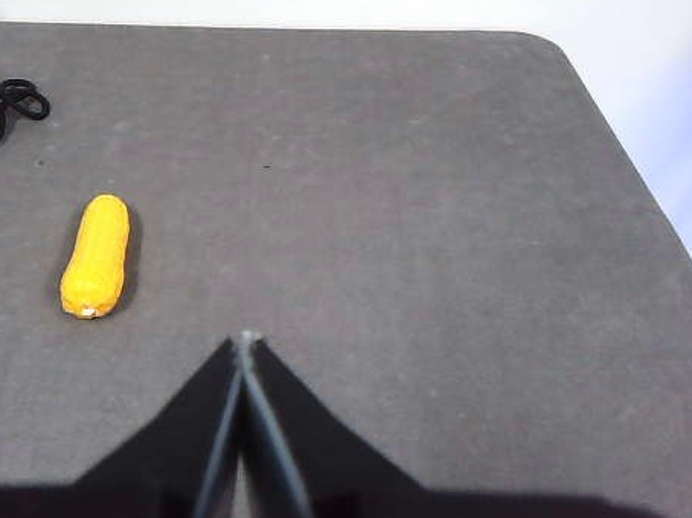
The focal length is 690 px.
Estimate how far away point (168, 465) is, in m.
0.083
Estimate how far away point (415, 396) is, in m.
0.496
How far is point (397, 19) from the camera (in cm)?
87.8
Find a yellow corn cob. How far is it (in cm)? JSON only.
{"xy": [95, 258], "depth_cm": 53.3}
